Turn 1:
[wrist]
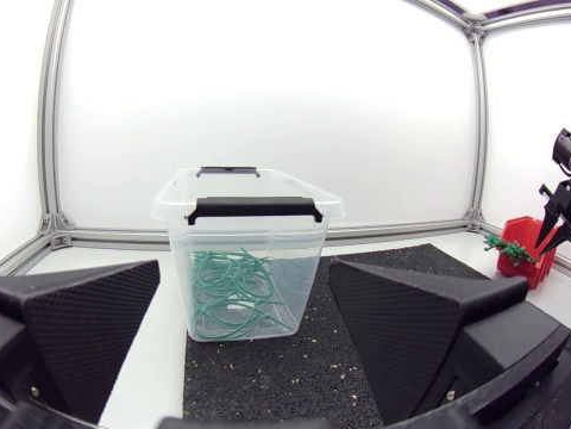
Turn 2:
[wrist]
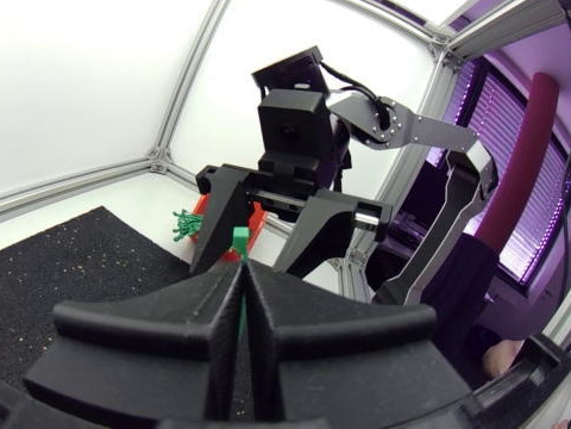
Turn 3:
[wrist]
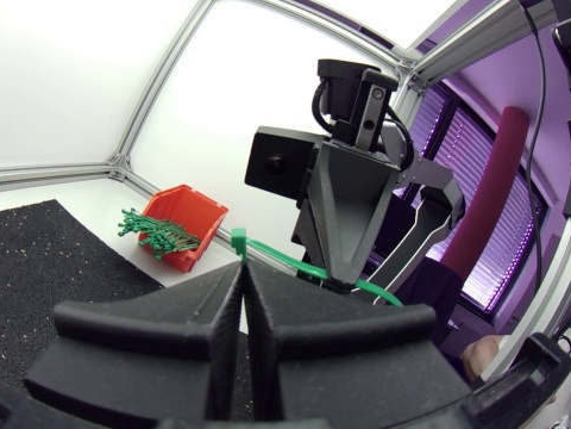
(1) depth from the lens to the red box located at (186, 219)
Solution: That's 69.4 cm.
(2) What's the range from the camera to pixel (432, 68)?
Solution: I'd estimate 59.5 cm.
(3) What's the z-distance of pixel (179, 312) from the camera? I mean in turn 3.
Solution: That's 4.6 cm.
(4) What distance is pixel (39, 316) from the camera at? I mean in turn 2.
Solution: Its depth is about 22.1 cm.
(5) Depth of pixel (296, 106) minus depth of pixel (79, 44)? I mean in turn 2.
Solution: Close to -15.3 cm.
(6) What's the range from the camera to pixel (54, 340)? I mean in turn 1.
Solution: Looks like 3.5 cm.
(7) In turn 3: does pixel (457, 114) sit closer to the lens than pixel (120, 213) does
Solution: Nope
